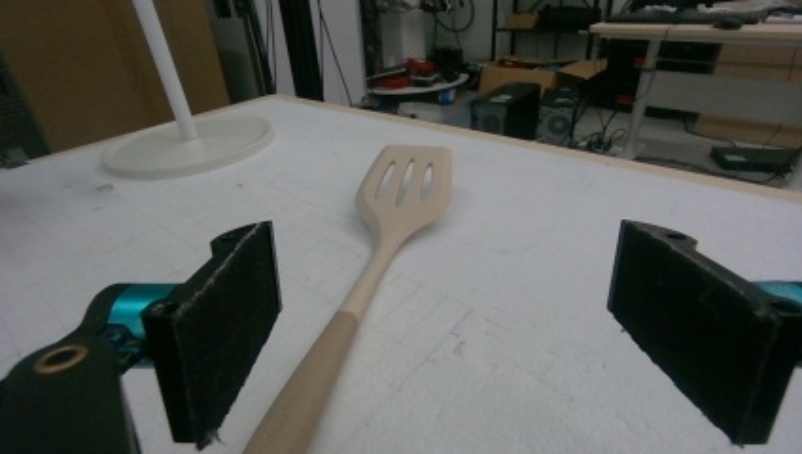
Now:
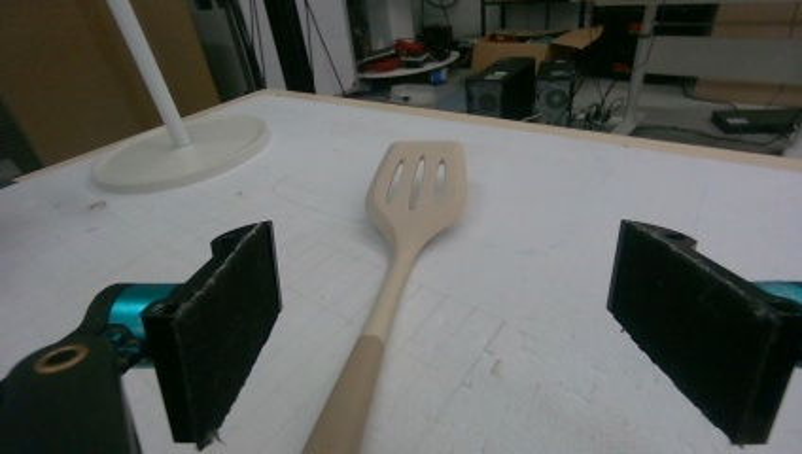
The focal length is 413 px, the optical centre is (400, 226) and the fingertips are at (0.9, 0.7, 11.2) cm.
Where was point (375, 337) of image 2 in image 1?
[351, 314]
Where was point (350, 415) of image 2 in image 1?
[318, 380]
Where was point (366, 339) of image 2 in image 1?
[341, 315]
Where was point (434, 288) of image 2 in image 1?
[411, 277]
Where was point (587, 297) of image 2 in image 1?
[552, 293]
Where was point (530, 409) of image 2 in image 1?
[486, 383]
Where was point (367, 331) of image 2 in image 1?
[344, 308]
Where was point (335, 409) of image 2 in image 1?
[304, 375]
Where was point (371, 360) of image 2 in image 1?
[345, 334]
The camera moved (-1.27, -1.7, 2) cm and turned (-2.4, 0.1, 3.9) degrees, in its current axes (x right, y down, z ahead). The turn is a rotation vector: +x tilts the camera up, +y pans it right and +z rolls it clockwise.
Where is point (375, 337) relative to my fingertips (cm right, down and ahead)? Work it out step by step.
In image 1: (351, 314)
Lens distortion: small
With the camera's turn undone = (351, 314) rotated by (2.4, -0.1, -3.9) degrees = (356, 299)
Parallax in y = 299 - 337 = -38 px
Pixels from centre = 299 - 226 = 73 px
Depth = (focal length * move down - pixels from centre * move ahead) / parallax = (413 * (-1.7) - 73 * 2) / (-38) = (-702.1 - 146) / (-38) = -848.1 / (-38) = 22.3 cm
Right of the camera = (x - centre x) * depth / focal length = (375 - 400) * 22.3 / 413 = -1.3 cm
Down from the camera = (y - centre y) * depth / focal length = (337 - 226) * 22.3 / 413 = 6.0 cm
Offset = (right, down, depth) - fingertips = (-1.3, 6.0, 22.3) - (0.9, 0.7, 11.2) = (-2.2, 5.3, 11.1) cm
If I closed now, would that point be between the fingertips? no
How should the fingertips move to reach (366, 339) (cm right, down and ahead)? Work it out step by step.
In image 1: (341, 315)
Lens distortion: small
With the camera's turn undone = (341, 315) rotated by (2.4, -0.1, -3.9) degrees = (346, 301)
Parallax in y = 301 - 339 = -38 px
Pixels from centre = 301 - 226 = 75 px
Depth = (focal length * move down - pixels from centre * move ahead) / parallax = (413 * (-1.7) - 75 * 2) / (-38) = (-702.1 - 150) / (-38) = -852.1 / (-38) = 22.4 cm
Right of the camera = (x - centre x) * depth / focal length = (366 - 400) * 22.4 / 413 = -1.8 cm
Down from the camera = (y - centre y) * depth / focal length = (339 - 226) * 22.4 / 413 = 6.1 cm
Offset = (right, down, depth) - fingertips = (-1.8, 6.1, 22.4) - (0.9, 0.7, 11.2) = (-2.7, 5.4, 11.2) cm
If I closed now, would that point be between the fingertips? no
